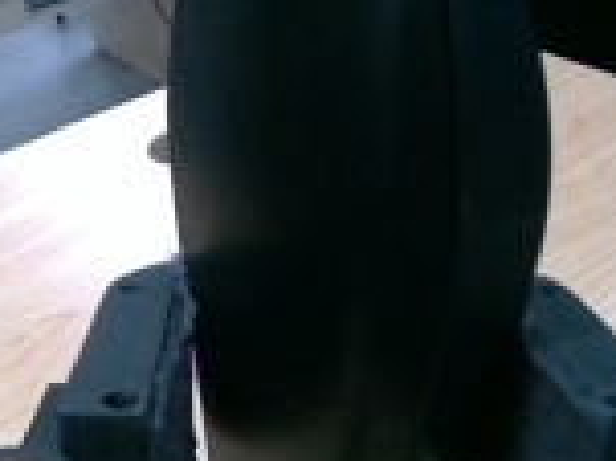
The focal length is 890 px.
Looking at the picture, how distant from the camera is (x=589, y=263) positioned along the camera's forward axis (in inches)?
17.24

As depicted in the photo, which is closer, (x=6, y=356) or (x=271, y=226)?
(x=271, y=226)

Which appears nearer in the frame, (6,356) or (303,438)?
(303,438)

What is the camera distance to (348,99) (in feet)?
0.255

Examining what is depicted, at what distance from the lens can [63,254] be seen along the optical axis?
18.69 inches

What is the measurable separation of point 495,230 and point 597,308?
1.158 feet

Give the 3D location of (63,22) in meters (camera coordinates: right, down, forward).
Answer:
(-0.665, -0.561, 2.383)

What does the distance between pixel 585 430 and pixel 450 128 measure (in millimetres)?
28

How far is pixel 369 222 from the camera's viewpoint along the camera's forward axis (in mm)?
78

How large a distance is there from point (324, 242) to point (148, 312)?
0.93 inches

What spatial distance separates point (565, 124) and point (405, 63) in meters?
0.501

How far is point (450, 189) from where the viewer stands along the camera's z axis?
3.01 inches

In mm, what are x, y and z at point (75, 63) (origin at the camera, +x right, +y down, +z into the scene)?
(-574, -409, 2164)

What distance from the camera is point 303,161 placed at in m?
0.083

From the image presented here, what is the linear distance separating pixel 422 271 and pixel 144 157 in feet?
1.620

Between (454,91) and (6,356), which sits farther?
(6,356)

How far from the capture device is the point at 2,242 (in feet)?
1.603

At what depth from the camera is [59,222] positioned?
0.500 meters

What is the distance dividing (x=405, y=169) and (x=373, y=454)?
27 mm

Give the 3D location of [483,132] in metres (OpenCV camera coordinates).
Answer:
(0.014, -0.008, 0.076)

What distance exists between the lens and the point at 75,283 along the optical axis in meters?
0.453
